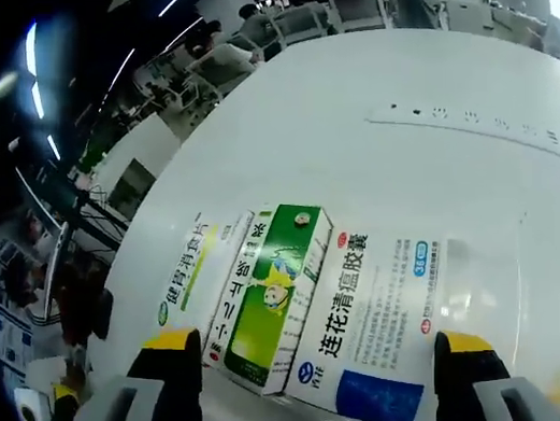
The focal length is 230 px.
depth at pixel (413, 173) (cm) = 19
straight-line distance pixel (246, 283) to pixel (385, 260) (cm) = 9
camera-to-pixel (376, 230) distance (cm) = 14
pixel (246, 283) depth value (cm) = 14
